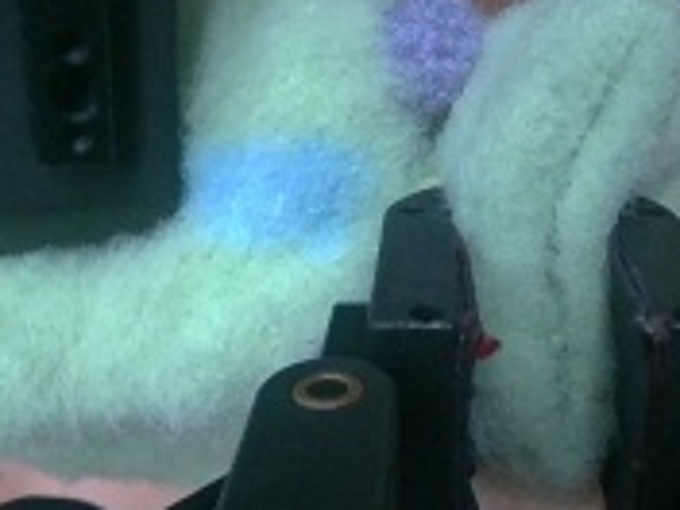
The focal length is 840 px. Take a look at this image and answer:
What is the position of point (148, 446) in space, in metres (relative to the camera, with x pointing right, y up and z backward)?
(-0.021, -0.022, -0.099)

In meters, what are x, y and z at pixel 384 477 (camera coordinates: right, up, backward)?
(0.003, -0.016, -0.061)

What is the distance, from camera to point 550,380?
0.285ft

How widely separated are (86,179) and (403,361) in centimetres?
4.0

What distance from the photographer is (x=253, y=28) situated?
0.10 meters

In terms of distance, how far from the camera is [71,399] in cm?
9.5

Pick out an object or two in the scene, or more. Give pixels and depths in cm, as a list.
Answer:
- green fuzzy glove [206,272]: 9.4 cm

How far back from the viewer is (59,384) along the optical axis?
0.10 meters

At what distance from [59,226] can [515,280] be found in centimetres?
4.9

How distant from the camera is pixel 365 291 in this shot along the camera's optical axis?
92 millimetres

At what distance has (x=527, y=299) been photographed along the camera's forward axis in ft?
0.29

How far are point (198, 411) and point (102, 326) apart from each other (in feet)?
0.05

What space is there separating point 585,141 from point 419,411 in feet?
0.11

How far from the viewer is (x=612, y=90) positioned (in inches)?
3.42

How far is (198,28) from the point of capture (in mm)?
99
